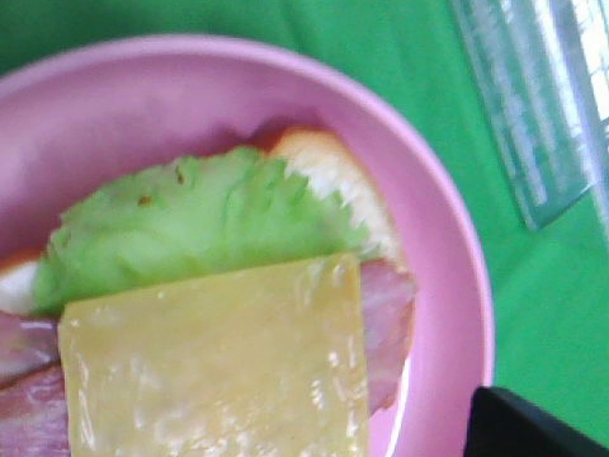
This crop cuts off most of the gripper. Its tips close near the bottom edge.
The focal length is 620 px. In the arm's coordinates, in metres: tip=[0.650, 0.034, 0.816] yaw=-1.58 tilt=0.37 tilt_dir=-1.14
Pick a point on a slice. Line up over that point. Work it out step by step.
Slice: pixel (217, 400)
Where the gripper would land: (163, 350)
Error right in the picture ≈ 0.015 m
Error up in the picture ≈ -0.016 m
Picture right, in the arm's axes = (cos(yaw), sin(yaw)) = (cos(-1.58), sin(-1.58)) = (-0.009, -1.000)
Picture up, in the arm's axes = (-sin(yaw), cos(yaw)) = (1.000, -0.009)
Move = error right × picture right + error up × picture up = 0.015 × (-0.009, -1.000) + (-0.016) × (1.000, -0.009) = (-0.016, -0.015) m
Goal = tip + move = (0.650, 0.034) + (-0.016, -0.015) = (0.634, 0.019) m
Length of the move = √((-0.016)² + (-0.015)²) = 0.022 m
Lined up before moving (within 0.02 m)? 0.022 ≥ 0.02, so no
